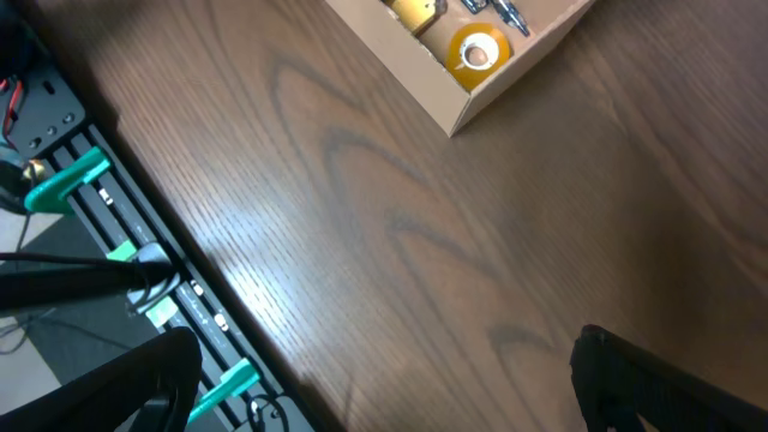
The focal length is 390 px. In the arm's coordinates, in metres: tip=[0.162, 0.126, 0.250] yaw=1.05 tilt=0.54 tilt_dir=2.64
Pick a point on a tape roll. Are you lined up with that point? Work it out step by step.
Tape roll: pixel (478, 52)
Spot straight below the gripper: (384, 283)
Offset right in the image: about 0.086 m
Offset up in the image: about 0.212 m
Image right, in the arm's axes = (cos(yaw), sin(yaw)) = (cos(1.05), sin(1.05)) = (0.498, 0.867)
Image up, in the arm's axes = (-sin(yaw), cos(yaw)) = (-0.867, 0.498)
Move = offset right * image right + offset up * image up = 0.086 * (0.498, 0.867) + 0.212 * (-0.867, 0.498) = (-0.141, 0.180) m
Goal = tip + move = (0.162, 0.126) + (-0.141, 0.180) = (0.021, 0.306) m
Length of the move = sqrt((-0.141)^2 + 0.180^2) = 0.229 m
Lined up (within 0.02 m)? 0.229 >= 0.02, so no
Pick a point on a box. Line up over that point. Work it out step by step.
Box: pixel (412, 55)
Spot straight below the gripper: (384, 283)
Offset right in the image: about 0.021 m
Offset up in the image: about 0.173 m
Image right, in the arm's axes = (cos(yaw), sin(yaw)) = (cos(1.05), sin(1.05)) = (0.498, 0.867)
Image up, in the arm's axes = (-sin(yaw), cos(yaw)) = (-0.867, 0.498)
Move = offset right * image right + offset up * image up = 0.021 * (0.498, 0.867) + 0.173 * (-0.867, 0.498) = (-0.140, 0.104) m
Goal = tip + move = (0.162, 0.126) + (-0.140, 0.104) = (0.022, 0.230) m
Length of the move = sqrt((-0.140)^2 + 0.104^2) = 0.174 m
Already lined up (within 0.02 m)? 0.174 >= 0.02, so no
